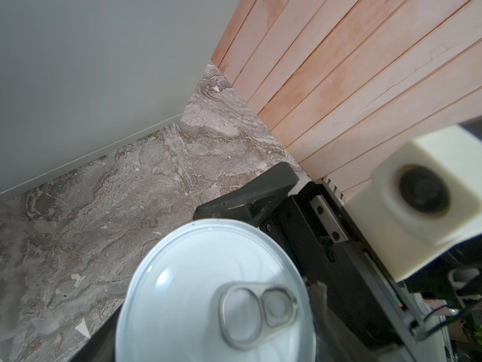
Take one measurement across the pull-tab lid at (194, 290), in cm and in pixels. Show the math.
True size: about 7.3 cm
Edges: (128, 290), (305, 290)
Size in pixels = 305 - 128 = 177 px
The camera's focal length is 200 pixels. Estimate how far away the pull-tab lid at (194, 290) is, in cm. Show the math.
Distance = focal length * true size / size in pixels = 200 * 7.3 / 177 = 8.2 cm
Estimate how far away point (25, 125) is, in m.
0.17
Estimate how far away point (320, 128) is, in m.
0.58
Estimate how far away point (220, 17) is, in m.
0.25
